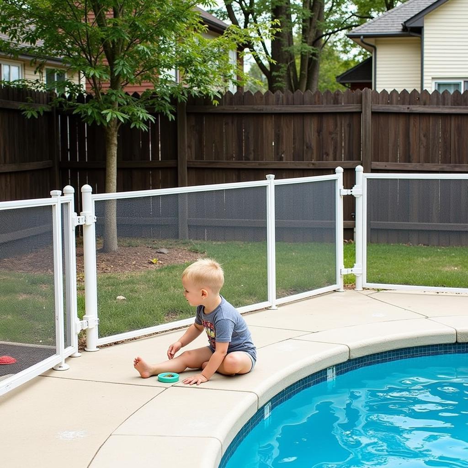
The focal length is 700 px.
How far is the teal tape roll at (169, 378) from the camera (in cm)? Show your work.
Endpoints: (157, 377), (179, 377)
True size ≈ 15.1 cm
Size in pixels = 179 - 157 = 22 px
Distance = focal length × true size / size in pixels = 700 × 15.1 / 22 = 480.5 cm
